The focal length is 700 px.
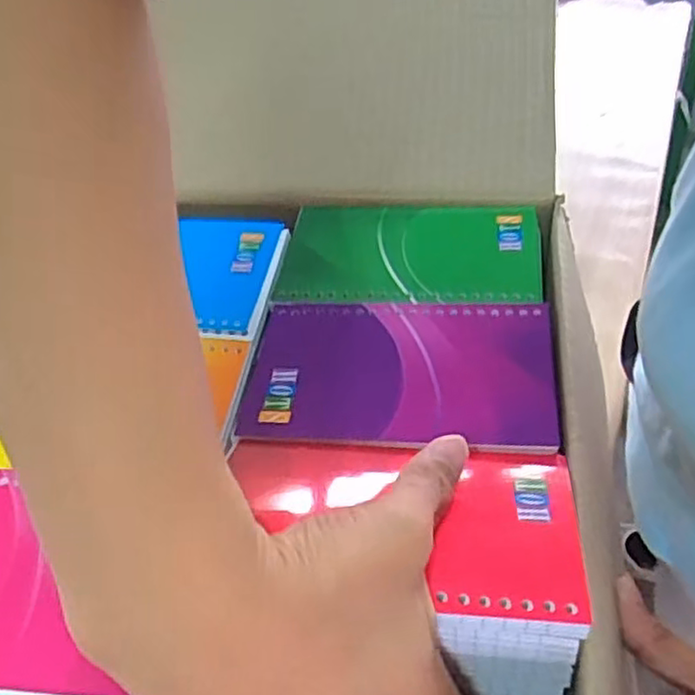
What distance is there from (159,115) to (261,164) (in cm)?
21.7

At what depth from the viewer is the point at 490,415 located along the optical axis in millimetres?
274

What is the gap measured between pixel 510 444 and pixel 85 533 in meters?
0.158

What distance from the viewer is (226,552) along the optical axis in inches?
6.71

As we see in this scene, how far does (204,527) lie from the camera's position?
0.173 metres

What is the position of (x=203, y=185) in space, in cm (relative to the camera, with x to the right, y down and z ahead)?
(-8.3, -9.3, 40.4)

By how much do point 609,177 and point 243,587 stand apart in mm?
846

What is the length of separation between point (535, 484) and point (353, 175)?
0.219 meters

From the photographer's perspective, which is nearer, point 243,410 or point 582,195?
point 243,410

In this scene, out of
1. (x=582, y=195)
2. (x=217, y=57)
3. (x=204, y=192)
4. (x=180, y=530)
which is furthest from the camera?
(x=582, y=195)

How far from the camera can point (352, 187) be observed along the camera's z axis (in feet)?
1.297

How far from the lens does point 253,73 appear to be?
37.7cm

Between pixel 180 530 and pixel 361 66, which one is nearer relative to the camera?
pixel 180 530

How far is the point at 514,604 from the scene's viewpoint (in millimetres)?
203

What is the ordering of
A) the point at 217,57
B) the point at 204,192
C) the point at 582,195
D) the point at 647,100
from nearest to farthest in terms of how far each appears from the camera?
the point at 217,57, the point at 204,192, the point at 582,195, the point at 647,100

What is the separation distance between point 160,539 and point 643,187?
846 mm

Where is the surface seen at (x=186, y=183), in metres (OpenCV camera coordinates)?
(-0.092, -0.095, 0.404)

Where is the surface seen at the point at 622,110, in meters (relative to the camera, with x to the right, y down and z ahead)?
(0.409, -0.353, 1.000)

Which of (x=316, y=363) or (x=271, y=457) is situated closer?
(x=271, y=457)

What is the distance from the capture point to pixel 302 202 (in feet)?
1.300

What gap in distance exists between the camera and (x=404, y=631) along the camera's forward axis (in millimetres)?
191

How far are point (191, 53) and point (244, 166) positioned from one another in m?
0.067

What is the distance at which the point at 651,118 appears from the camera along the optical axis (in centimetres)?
101.2
